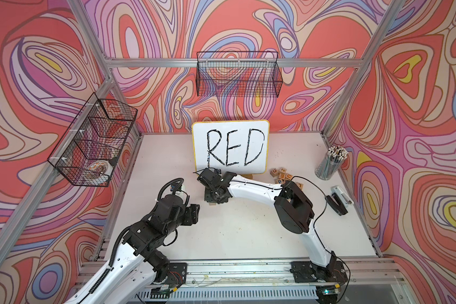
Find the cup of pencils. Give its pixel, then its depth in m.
(336, 155), 0.887 m
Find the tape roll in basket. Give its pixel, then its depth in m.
(105, 167), 0.737 m
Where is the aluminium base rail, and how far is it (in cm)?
(229, 282), 73.9 cm
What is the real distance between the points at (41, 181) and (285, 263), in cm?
89.0
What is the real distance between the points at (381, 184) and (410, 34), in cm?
56.9
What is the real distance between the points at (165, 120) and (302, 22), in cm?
84.9
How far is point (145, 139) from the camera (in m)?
1.22
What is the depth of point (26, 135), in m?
0.56
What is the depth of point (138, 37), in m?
0.85
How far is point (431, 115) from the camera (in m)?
0.62
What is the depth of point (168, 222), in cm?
56.6
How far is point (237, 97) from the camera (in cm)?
108.9
